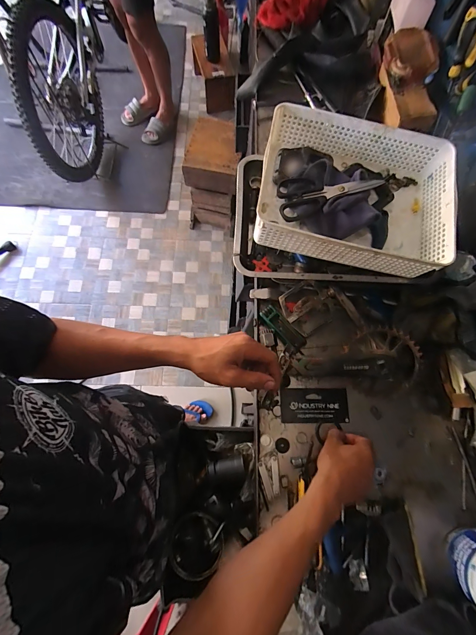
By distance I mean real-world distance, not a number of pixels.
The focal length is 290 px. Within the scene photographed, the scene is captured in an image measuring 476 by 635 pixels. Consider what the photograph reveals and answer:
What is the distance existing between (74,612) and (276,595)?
0.721 ft

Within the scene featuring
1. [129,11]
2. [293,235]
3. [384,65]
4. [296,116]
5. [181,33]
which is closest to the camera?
[293,235]

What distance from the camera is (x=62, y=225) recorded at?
5.300 feet

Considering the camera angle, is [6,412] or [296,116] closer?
[6,412]

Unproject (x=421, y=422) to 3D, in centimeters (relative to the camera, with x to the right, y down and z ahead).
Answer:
(34.5, 19.9, 55.0)

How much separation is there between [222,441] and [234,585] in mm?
267

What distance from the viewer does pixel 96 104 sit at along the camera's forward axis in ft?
5.111

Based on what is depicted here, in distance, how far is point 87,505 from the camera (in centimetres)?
25.3

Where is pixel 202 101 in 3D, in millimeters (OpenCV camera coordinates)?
(-232, -1429, 1927)

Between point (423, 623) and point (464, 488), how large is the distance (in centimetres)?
21.3

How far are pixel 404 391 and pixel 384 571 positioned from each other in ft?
0.963

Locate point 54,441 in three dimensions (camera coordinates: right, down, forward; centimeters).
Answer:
(-15.4, 10.4, 24.5)

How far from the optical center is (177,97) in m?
2.020

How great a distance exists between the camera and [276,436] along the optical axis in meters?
0.533

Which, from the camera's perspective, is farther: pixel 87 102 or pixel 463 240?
pixel 87 102

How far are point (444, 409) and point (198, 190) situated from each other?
51.10 inches

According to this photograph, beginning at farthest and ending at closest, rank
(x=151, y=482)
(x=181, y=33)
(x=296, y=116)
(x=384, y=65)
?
(x=181, y=33) → (x=384, y=65) → (x=296, y=116) → (x=151, y=482)

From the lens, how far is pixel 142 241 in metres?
1.598

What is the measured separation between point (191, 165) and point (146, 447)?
1.222 metres

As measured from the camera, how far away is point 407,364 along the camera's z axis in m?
0.536

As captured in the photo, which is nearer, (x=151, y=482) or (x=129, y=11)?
(x=151, y=482)

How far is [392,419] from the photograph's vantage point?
1.810 ft

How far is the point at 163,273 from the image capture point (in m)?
1.538
